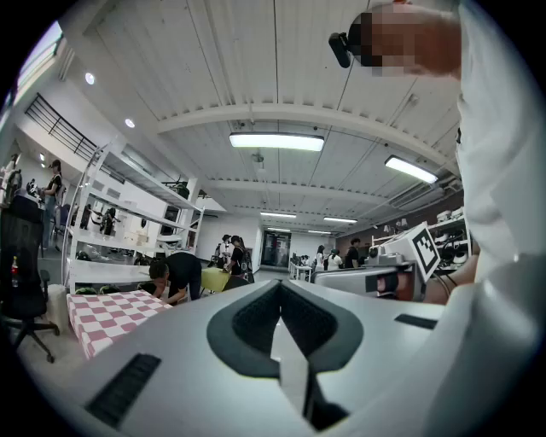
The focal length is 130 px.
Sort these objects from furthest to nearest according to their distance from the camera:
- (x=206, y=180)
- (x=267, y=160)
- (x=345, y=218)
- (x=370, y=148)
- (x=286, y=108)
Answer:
(x=345, y=218)
(x=206, y=180)
(x=267, y=160)
(x=370, y=148)
(x=286, y=108)

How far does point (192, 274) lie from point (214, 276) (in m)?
0.959

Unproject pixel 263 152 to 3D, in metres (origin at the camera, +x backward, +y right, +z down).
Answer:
(-2.010, -0.199, -1.115)

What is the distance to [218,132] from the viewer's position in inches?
65.47

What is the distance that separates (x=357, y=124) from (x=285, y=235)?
3.801 m

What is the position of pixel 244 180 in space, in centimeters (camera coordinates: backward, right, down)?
(-302.7, -74.8, -93.7)

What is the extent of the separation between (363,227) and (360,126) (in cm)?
411.2

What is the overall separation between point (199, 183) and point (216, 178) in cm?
59.4

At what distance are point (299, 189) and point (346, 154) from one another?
4.493 ft

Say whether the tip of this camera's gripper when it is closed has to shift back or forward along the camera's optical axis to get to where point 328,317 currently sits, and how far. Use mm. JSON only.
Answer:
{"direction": "back", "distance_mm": 51}

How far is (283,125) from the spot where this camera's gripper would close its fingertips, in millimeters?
1837

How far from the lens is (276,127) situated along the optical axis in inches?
59.28

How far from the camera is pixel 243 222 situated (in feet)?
13.950

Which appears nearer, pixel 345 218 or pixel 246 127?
pixel 246 127

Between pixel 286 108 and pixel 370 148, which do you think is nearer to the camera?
pixel 286 108

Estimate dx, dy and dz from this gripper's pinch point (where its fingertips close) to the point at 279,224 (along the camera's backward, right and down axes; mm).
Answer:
(-4395, 145, 132)

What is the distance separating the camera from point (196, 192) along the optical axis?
249.3 cm

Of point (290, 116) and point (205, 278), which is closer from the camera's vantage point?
point (290, 116)

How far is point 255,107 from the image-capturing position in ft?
3.825

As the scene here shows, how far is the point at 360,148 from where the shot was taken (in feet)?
4.947

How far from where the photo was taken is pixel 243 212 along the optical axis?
4.260 metres

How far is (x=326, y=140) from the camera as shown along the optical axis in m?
1.549

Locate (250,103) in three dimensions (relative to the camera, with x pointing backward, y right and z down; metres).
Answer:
(-1.151, -0.277, -1.298)

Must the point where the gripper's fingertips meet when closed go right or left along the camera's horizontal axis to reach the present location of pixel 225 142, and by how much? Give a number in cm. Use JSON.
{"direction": "left", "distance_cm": 82.0}

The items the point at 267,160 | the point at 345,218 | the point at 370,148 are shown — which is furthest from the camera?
the point at 345,218

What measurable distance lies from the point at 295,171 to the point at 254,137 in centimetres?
122.1

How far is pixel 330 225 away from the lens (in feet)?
14.535
